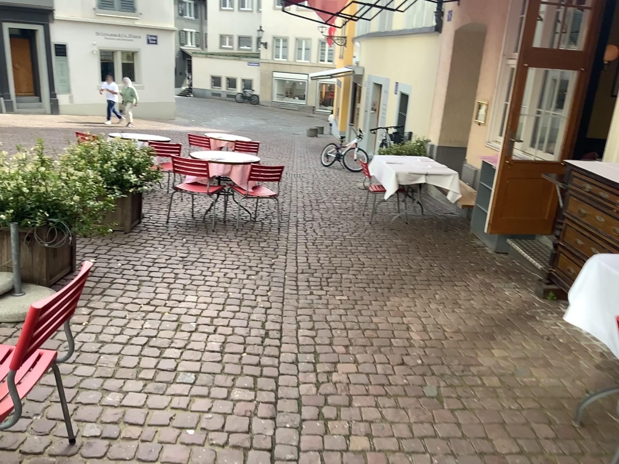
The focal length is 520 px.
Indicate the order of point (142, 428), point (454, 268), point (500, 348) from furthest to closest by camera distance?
1. point (454, 268)
2. point (500, 348)
3. point (142, 428)

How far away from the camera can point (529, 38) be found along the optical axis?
4.48 m

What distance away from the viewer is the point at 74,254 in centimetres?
380

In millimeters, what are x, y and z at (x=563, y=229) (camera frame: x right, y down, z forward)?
(1923, -20, 3828)

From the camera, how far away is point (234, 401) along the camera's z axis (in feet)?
7.86

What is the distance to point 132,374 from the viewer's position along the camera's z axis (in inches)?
99.1

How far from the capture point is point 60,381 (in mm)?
1993

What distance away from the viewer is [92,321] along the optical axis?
9.94ft

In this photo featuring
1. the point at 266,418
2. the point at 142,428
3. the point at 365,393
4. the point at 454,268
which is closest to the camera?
the point at 142,428

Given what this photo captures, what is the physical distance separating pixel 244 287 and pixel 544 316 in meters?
2.17

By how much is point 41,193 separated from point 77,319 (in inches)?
36.7

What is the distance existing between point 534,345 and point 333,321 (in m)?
1.24

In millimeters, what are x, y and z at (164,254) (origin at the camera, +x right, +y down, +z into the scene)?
(-1222, 188, 4500)

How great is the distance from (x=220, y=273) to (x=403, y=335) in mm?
1649

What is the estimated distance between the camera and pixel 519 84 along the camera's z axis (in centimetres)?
461

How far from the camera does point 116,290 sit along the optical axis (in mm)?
3568

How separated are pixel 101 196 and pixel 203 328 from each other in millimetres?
1581

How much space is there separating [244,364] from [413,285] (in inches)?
74.3

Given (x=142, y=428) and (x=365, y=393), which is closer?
(x=142, y=428)

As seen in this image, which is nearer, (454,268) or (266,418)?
(266,418)

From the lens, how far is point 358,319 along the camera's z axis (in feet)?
11.3

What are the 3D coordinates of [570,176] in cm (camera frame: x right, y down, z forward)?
(191, -40, 370)
